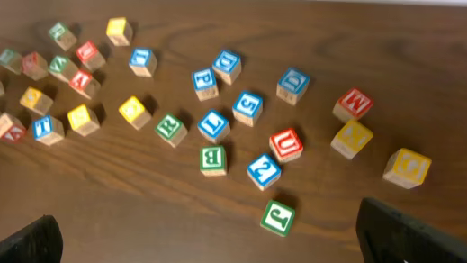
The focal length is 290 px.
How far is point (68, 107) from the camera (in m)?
0.476
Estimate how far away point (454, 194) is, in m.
0.320
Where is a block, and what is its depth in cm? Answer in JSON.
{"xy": [408, 163], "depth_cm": 31.4}
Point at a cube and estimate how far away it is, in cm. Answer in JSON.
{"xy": [354, 104], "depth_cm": 34.9}
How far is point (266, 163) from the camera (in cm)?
34.5
